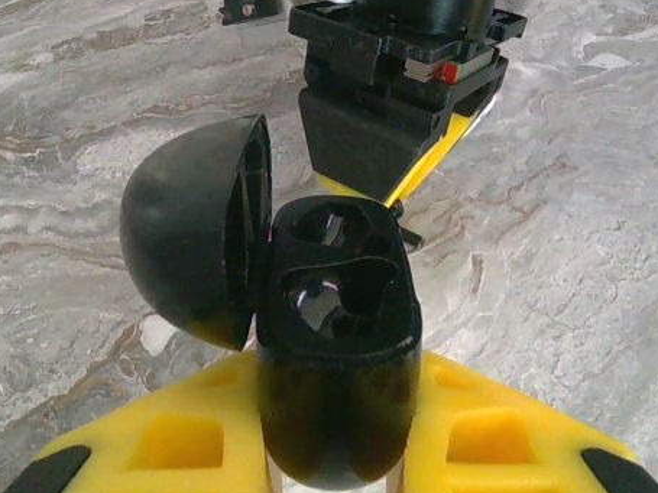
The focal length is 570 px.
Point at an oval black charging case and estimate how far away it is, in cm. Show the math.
Position in the image: (320, 271)
Endpoints: (175, 139), (406, 429)
Apparent span = √((406 - 175)² + (429 - 139)²) = 371 px
Real span ≈ 4.6 cm
Depth = focal length × real span / apparent span = 570 × 4.6 / 371 = 7.1 cm
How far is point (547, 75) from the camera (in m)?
0.396
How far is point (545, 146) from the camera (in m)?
0.342
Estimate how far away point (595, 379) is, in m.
0.237
